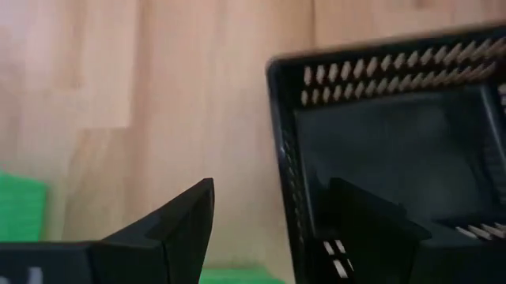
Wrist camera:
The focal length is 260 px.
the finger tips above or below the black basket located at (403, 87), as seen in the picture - below
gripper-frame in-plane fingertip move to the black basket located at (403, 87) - 8.7 centimetres right, 3.3 centimetres up
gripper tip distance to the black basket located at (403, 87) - 11.5 centimetres
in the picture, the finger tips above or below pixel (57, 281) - above
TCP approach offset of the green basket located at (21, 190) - 4.5 centimetres
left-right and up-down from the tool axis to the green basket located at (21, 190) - 15.7 centimetres left, 2.9 centimetres down
